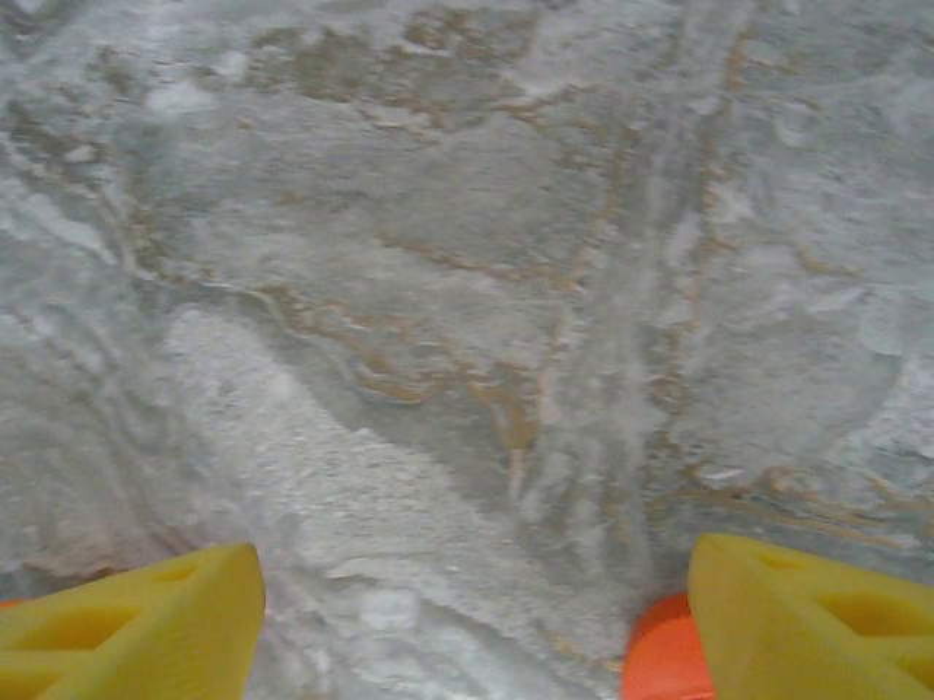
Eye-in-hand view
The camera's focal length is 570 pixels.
Question: Which way in the onboard image, up or down, gets the tool pointing at the end orange lid near (663, 667)?
Answer: Down

Question: How big is the sideways gap from the hand to the end orange lid near (663, 667), and which way in centimetres?
Answer: Right: 5.2 cm

Question: how far is the end orange lid near (663, 667) in front of gripper along the direction its pointing
Answer in centimetres.
Answer: Around 3.4 cm

